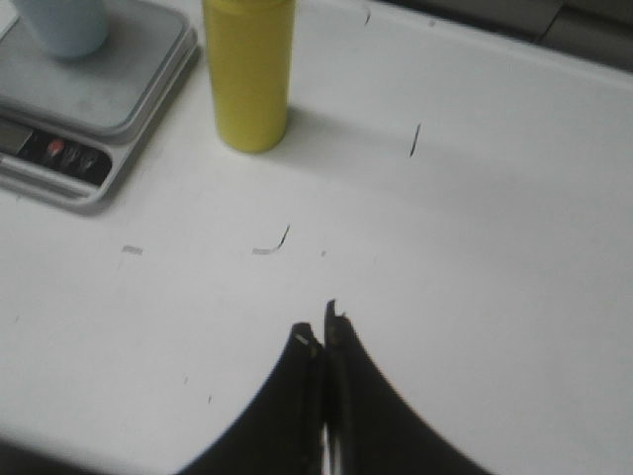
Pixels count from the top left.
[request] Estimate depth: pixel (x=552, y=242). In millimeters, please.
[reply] approximately 421 mm
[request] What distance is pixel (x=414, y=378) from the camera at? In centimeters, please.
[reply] approximately 35.3 cm
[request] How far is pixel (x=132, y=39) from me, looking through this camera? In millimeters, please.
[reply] approximately 424 mm
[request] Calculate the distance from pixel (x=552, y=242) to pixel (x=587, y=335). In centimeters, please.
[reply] approximately 8.1 cm
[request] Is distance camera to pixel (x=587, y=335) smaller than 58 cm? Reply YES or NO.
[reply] YES
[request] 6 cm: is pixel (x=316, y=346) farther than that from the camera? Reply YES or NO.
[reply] YES
